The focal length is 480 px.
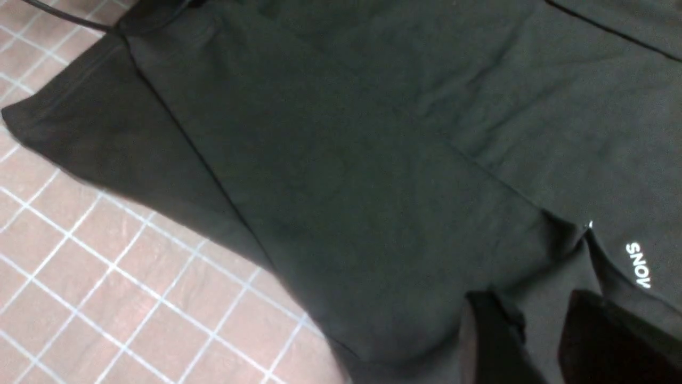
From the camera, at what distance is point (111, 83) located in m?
0.433

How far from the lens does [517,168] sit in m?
0.376

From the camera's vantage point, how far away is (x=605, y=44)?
1.375 feet

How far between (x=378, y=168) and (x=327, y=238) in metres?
0.070

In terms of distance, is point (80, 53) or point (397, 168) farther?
point (80, 53)

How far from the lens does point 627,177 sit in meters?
0.368

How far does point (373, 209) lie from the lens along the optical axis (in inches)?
14.50

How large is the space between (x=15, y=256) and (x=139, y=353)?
0.432 feet

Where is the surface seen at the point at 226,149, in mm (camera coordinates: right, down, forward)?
(-102, -43, 397)

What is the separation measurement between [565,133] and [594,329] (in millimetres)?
328

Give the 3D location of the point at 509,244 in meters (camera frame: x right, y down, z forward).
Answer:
(0.115, 0.031, 0.352)

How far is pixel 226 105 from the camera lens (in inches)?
16.34

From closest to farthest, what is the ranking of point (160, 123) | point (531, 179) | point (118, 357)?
point (118, 357) → point (531, 179) → point (160, 123)

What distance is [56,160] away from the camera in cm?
40.2

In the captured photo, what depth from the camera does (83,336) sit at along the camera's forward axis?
1.124 ft

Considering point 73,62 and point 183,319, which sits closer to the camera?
point 183,319

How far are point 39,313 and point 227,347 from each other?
5.62 inches
